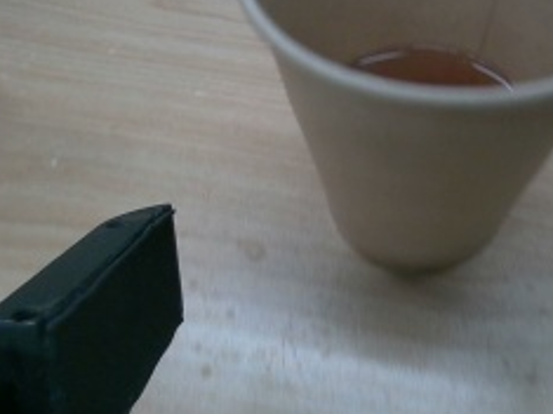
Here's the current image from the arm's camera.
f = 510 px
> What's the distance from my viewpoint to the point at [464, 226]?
11.1 cm
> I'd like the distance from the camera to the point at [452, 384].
12.5 cm
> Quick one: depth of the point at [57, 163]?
18.2 cm
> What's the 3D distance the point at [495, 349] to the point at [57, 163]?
14.9 cm
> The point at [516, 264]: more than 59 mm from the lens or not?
yes
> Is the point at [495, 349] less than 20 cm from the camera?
yes
